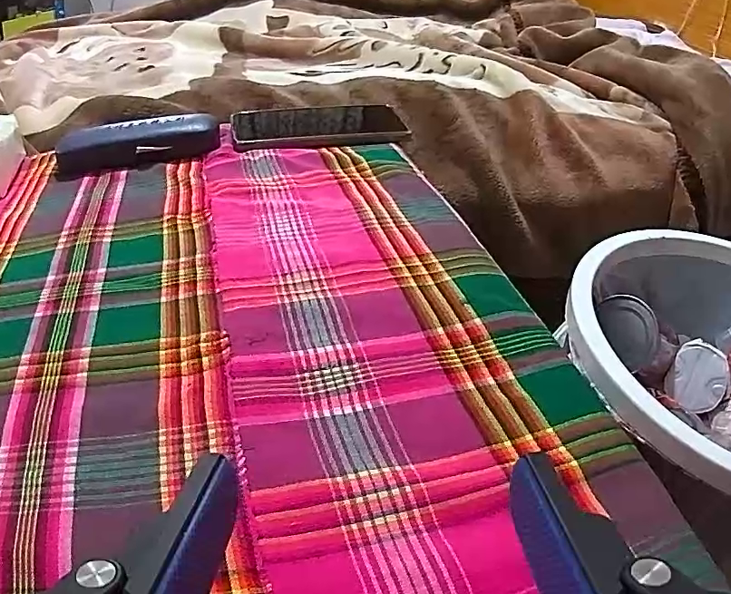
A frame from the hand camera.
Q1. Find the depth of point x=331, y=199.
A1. roughly 15.2 inches

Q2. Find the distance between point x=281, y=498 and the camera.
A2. roughly 7.5 inches

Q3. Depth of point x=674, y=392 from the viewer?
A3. roughly 12.9 inches

